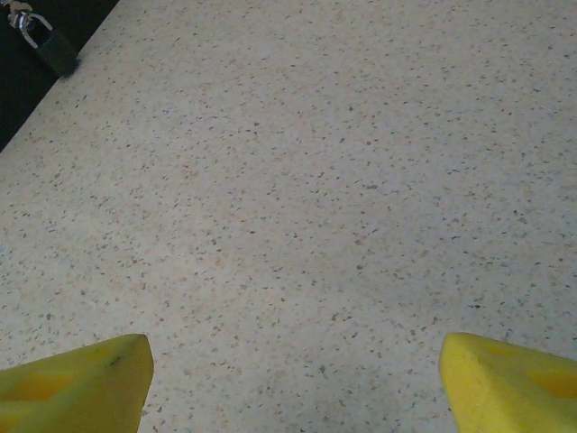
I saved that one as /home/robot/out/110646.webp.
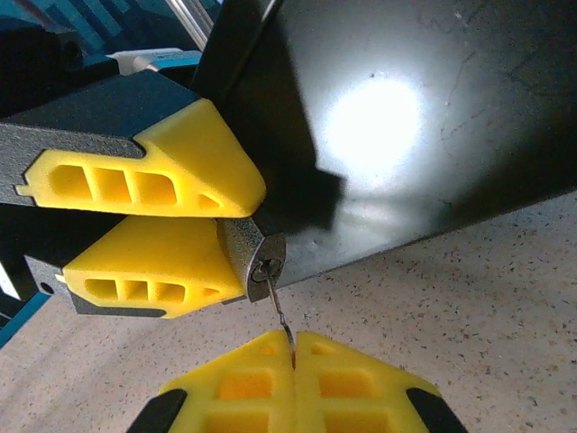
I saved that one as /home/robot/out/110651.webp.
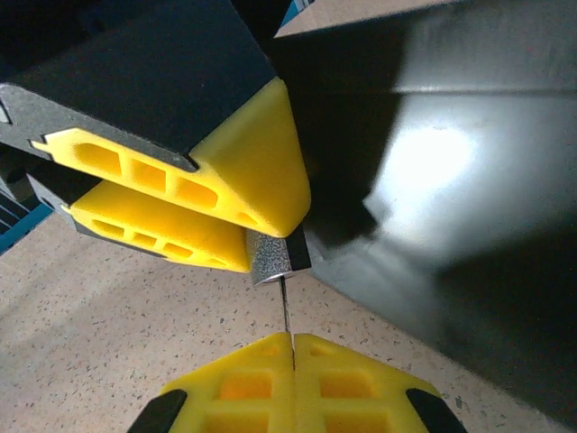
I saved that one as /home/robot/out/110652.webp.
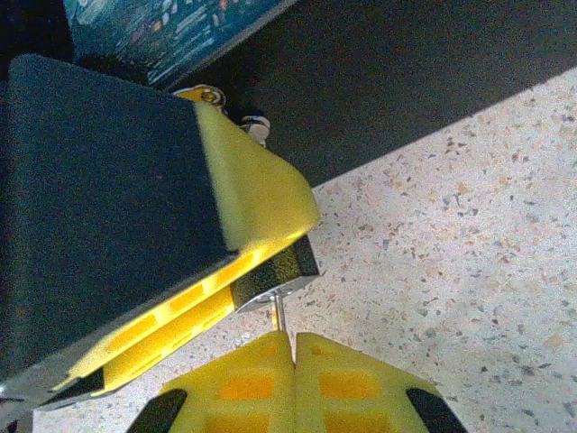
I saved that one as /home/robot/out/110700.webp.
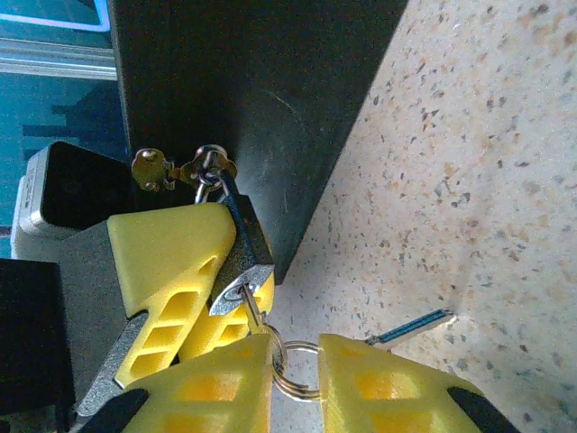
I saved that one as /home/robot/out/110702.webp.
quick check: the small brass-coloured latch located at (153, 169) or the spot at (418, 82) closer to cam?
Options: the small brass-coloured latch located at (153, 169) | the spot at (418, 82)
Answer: the spot at (418, 82)
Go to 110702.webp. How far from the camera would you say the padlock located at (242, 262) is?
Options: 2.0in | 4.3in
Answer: 4.3in
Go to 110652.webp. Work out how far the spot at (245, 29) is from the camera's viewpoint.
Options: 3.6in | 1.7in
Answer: 3.6in
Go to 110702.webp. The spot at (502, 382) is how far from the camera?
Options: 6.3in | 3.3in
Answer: 3.3in
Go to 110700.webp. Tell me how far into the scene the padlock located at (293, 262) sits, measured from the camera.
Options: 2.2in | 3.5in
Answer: 3.5in
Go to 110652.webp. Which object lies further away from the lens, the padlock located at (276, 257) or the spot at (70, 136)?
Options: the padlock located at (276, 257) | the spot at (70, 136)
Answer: the padlock located at (276, 257)
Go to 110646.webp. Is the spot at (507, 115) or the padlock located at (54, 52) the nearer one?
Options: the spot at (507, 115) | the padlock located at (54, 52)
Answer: the spot at (507, 115)
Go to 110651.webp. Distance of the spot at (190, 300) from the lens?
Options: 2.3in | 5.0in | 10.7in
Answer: 5.0in
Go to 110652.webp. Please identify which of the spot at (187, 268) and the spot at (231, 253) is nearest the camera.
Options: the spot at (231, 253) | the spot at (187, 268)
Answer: the spot at (231, 253)
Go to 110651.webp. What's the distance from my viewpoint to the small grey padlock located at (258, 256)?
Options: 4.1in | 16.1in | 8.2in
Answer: 4.1in
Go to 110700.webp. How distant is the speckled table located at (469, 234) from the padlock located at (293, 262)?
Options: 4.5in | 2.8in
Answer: 2.8in
